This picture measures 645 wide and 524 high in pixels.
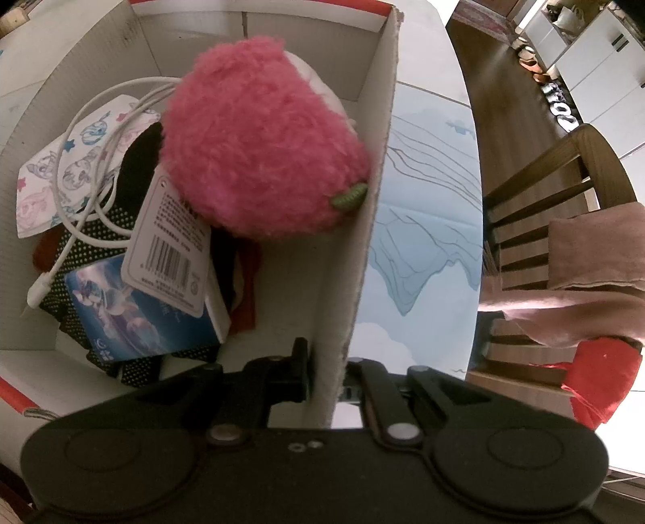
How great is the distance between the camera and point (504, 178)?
3.765 feet

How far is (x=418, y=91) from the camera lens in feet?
0.81

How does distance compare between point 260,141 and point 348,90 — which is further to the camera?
point 348,90

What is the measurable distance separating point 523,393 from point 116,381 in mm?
1281

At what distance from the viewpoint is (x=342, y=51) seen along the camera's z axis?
0.17m

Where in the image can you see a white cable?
(93, 161)

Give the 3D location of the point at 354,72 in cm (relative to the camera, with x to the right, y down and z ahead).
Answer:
(2.6, -15.3, 18.6)

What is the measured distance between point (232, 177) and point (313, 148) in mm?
28

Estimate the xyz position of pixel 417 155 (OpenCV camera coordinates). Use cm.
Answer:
(8.2, -10.3, 23.1)

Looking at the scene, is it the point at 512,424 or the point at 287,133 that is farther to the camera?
the point at 287,133

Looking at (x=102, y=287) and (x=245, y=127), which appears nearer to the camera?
(x=245, y=127)

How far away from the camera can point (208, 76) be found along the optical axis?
85mm

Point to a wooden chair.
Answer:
(556, 193)

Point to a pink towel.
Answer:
[596,250]

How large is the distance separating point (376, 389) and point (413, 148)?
0.22m

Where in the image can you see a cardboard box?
[374, 173]

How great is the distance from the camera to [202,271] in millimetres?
117

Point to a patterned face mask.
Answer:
[48,173]

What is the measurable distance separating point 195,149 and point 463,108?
0.934ft

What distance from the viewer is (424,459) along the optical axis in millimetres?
47

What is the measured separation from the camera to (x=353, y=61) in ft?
0.58

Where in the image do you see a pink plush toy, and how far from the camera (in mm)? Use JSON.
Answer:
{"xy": [258, 141], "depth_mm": 88}

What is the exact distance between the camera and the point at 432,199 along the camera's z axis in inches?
8.79
